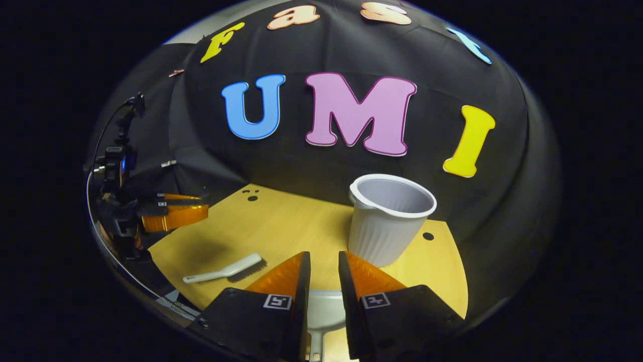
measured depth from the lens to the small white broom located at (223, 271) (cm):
28
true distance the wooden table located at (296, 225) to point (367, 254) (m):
0.29
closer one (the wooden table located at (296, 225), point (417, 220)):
point (417, 220)
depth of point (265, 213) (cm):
61
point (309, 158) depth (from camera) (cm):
56
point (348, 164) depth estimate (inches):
21
